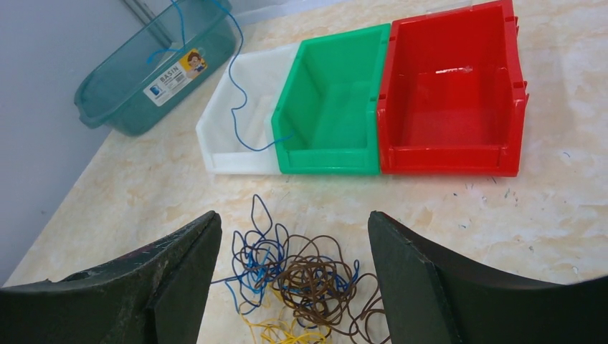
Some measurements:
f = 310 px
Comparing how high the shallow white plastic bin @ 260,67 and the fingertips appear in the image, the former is higher.
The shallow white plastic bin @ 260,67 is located 37 centimeters from the end effector's fingertips.
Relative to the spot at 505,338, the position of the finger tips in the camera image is higher.
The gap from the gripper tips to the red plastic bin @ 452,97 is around 31 centimeters.
